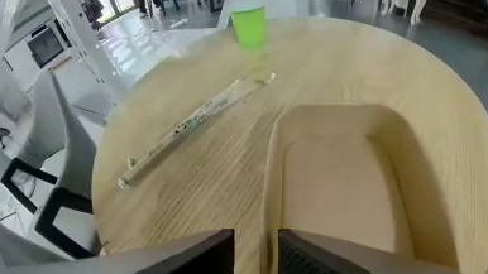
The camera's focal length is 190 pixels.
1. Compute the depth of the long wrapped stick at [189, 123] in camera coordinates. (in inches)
Around 9 inches
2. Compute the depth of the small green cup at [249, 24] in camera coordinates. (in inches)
Around 12 inches
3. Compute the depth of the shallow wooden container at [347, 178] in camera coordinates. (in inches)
Around 6 inches
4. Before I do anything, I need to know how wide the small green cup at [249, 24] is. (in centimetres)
Around 6 centimetres
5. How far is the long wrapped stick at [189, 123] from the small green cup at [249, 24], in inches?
Around 8 inches
